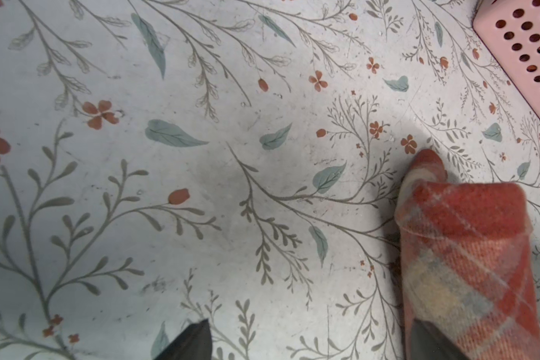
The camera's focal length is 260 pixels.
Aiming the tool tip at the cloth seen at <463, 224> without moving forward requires 9 cm to the right and 0 cm up.
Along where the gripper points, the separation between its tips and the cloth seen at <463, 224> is 6 cm.
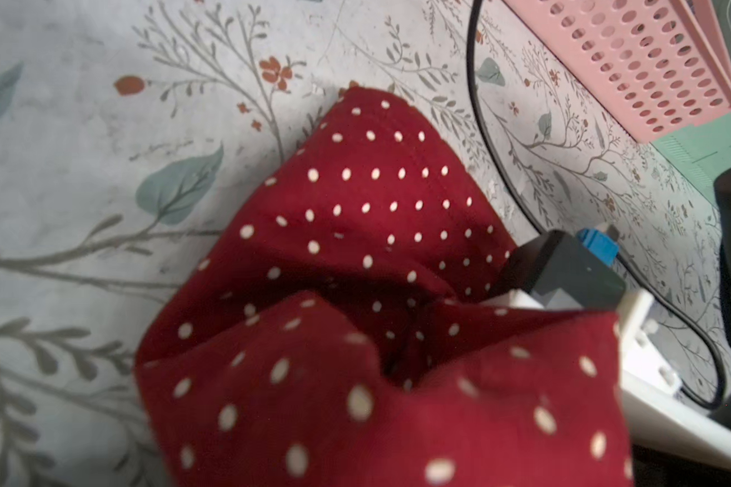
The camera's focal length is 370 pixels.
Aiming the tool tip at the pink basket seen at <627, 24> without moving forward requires 17 cm to the right and 12 cm up.
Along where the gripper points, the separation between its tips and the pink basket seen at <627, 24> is 26 cm.
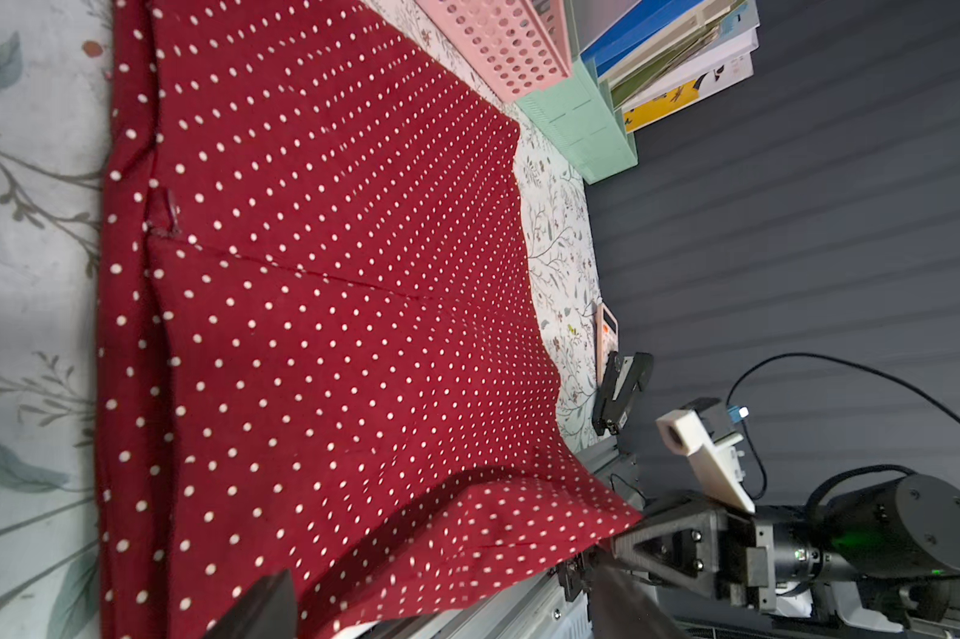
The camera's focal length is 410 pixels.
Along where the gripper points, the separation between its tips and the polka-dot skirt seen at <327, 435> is 11 cm.
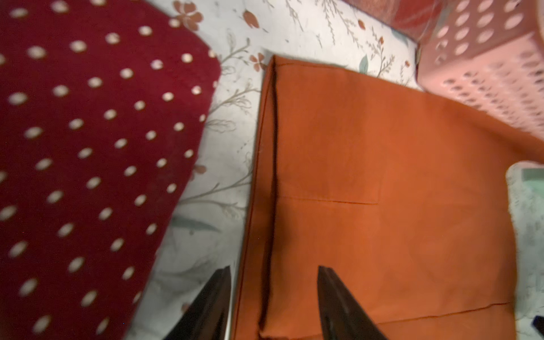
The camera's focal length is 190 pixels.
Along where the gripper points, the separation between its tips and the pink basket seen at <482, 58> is 12 cm.
